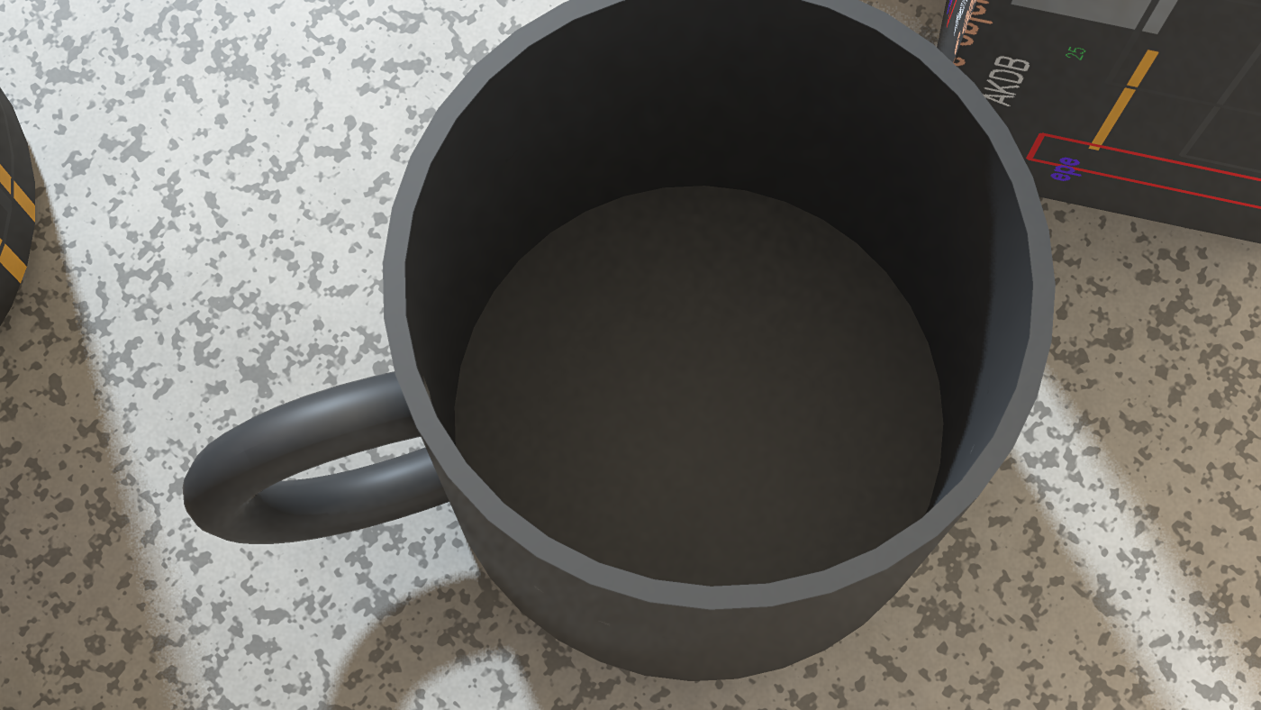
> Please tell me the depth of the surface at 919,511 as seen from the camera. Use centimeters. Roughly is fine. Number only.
34
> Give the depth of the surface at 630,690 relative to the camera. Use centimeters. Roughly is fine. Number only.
33
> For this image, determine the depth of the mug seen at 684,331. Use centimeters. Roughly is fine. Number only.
35
